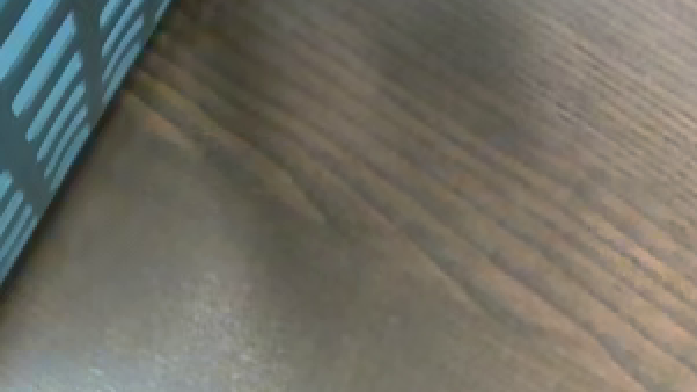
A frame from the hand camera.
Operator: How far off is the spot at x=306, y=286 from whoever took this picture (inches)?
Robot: 12.3
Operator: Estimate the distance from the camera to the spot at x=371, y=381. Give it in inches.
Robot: 12.2
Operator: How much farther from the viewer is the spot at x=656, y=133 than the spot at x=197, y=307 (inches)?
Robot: 2.4
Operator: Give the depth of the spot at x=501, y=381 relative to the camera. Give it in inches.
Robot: 12.6
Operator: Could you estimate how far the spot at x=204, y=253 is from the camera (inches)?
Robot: 12.1
